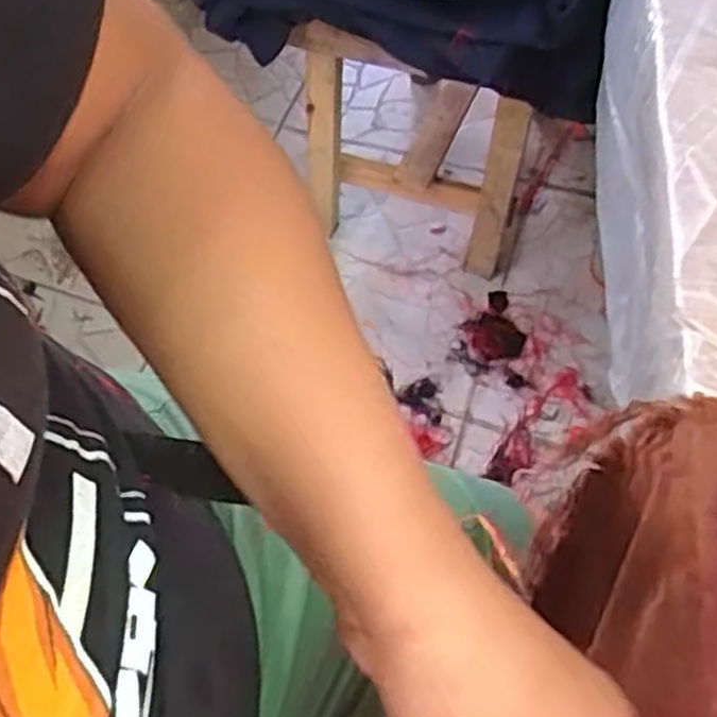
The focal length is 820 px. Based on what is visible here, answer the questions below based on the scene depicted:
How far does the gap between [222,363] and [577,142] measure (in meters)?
1.162

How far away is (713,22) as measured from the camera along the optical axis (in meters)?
0.462

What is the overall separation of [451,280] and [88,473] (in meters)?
0.989

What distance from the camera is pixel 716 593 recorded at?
0.291 m

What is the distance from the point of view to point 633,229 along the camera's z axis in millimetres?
576

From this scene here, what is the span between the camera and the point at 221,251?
0.835ft

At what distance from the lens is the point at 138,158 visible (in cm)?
25.2

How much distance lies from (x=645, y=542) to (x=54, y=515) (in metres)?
0.212

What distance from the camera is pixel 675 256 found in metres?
0.368

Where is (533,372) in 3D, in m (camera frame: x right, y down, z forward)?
(0.226, 0.012, 1.105)

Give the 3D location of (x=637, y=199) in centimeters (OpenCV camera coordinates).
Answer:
(19.0, -11.2, 56.8)

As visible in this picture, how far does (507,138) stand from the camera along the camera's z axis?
94.1 centimetres

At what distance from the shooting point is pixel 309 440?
245 mm

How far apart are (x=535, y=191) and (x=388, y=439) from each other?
1106 mm

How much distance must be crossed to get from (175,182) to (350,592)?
0.443 ft

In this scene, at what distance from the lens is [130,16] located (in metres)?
0.256

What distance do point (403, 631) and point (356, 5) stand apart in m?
0.638

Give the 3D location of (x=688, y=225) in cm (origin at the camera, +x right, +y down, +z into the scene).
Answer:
(14.7, -6.2, 37.7)
